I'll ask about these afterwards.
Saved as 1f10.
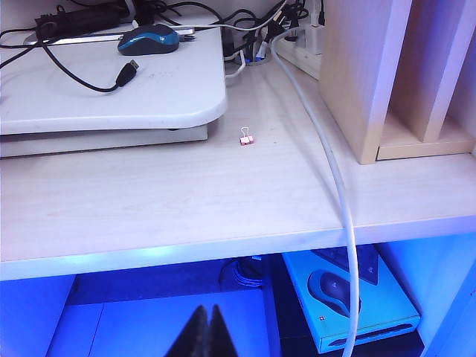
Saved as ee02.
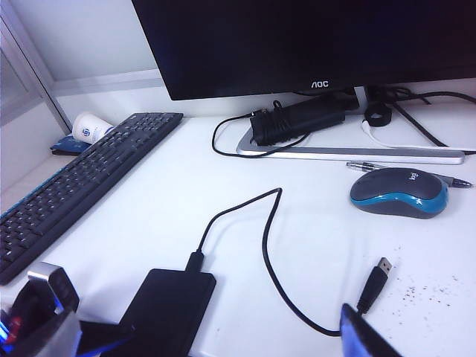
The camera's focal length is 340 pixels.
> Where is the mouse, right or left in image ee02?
right
